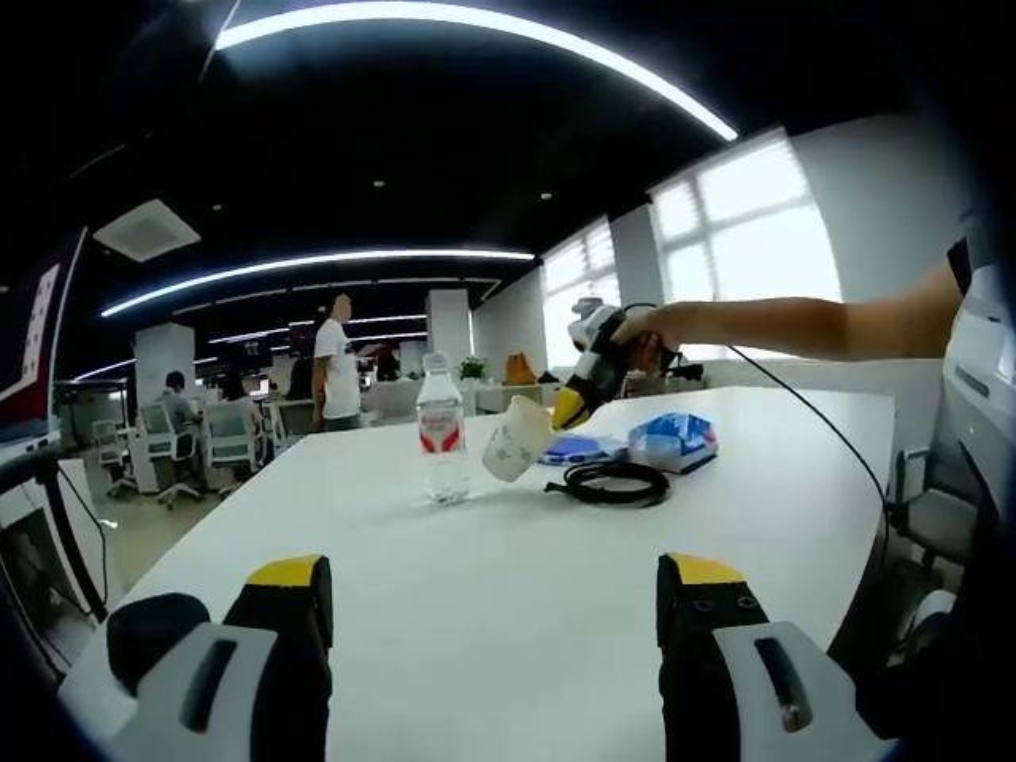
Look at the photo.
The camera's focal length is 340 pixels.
- the cup at x=524, y=435 width across: 5.8 centimeters
- lens-to-cup at x=524, y=435 distance: 38.3 centimeters
- length estimate for the cup at x=524, y=435: 9.9 centimeters
- d(the cup at x=524, y=435, the bottle at x=438, y=404): 10.4 centimeters
